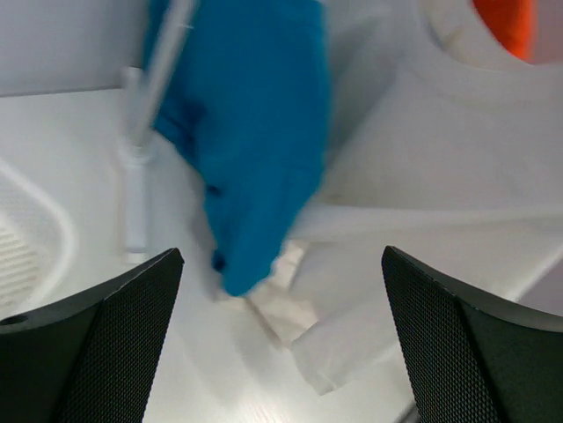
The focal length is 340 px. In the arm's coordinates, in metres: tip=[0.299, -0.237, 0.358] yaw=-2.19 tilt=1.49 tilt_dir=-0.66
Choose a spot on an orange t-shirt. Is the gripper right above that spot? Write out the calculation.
Orange t-shirt: pixel (511, 19)
Going straight down, the gripper lands at: (168, 377)
Gap right in the picture ~ 0.272 m
Gap up in the picture ~ 0.336 m
Picture right, in the arm's axes = (cos(yaw), sin(yaw)) = (cos(-2.19), sin(-2.19)) = (-0.580, -0.814)
Picture up, in the arm's axes = (-sin(yaw), cos(yaw)) = (0.814, -0.580)
Move = gap right * picture right + gap up * picture up = 0.272 * (-0.580, -0.814) + 0.336 * (0.814, -0.580) = (0.116, -0.416) m
Goal = tip + move = (0.299, -0.237) + (0.116, -0.416) = (0.415, -0.653) m
Length of the move = sqrt(0.116**2 + (-0.416)**2) = 0.432 m
Lined up (within 0.02 m)? 0.432 >= 0.02, so no
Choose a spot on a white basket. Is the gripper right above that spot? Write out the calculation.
White basket: pixel (38, 235)
Going straight down, the gripper lands at: (168, 377)
Gap right in the picture ~ -0.183 m
Gap up in the picture ~ 0.143 m
Picture right, in the arm's axes = (cos(yaw), sin(yaw)) = (cos(-2.19), sin(-2.19)) = (-0.580, -0.814)
Picture up, in the arm's axes = (-sin(yaw), cos(yaw)) = (0.814, -0.580)
Move = gap right * picture right + gap up * picture up = -0.183 * (-0.580, -0.814) + 0.143 * (0.814, -0.580) = (0.223, 0.066) m
Goal = tip + move = (0.299, -0.237) + (0.223, 0.066) = (0.522, -0.171) m
Length of the move = sqrt(0.223**2 + 0.066**2) = 0.233 m
Lined up (within 0.02 m)? 0.233 >= 0.02, so no
